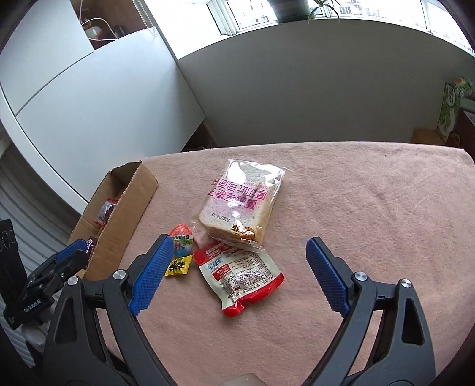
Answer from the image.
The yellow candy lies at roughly 0.206 m from the camera.
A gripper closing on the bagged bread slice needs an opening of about 0.079 m.
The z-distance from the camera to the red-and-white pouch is 0.170 m.
